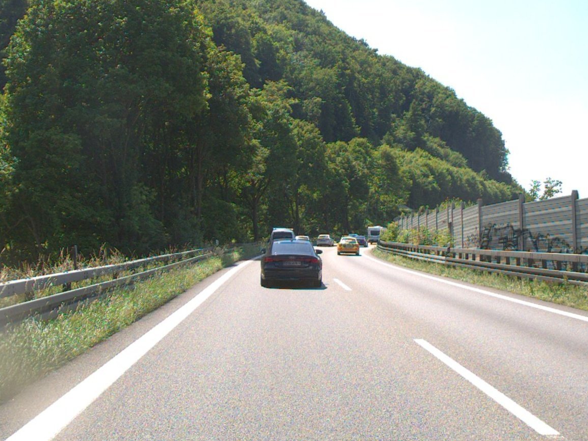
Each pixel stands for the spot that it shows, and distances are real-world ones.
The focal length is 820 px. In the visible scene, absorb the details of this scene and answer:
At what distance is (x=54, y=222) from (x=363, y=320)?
32.9 meters

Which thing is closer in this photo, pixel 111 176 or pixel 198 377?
pixel 198 377

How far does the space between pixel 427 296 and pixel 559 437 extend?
1530 centimetres

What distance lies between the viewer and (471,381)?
8903 mm

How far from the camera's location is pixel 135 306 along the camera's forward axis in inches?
587

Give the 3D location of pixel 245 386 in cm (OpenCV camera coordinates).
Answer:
(-50, 160, 835)

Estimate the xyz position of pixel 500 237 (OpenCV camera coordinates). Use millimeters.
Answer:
(9417, 747, 37488)

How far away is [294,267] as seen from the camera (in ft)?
77.9

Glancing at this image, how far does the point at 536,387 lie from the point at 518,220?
2835cm

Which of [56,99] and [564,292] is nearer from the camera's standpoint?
[564,292]

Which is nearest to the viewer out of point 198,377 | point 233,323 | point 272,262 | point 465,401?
point 465,401

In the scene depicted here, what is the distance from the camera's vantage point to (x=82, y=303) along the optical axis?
1261 centimetres

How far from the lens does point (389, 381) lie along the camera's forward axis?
28.5ft

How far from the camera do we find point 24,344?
840 centimetres

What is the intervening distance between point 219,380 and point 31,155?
117 ft

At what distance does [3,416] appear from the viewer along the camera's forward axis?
691 cm

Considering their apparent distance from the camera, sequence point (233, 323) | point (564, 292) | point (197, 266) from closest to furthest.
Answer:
point (233, 323) < point (564, 292) < point (197, 266)

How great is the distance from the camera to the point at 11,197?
38.7 meters

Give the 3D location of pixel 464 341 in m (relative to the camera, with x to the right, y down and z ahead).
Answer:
(2.51, 1.71, 12.11)

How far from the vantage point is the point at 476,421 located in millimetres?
6858

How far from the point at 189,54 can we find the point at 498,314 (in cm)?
3186

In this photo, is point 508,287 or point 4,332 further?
point 508,287

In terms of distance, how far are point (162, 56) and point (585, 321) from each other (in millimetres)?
31171
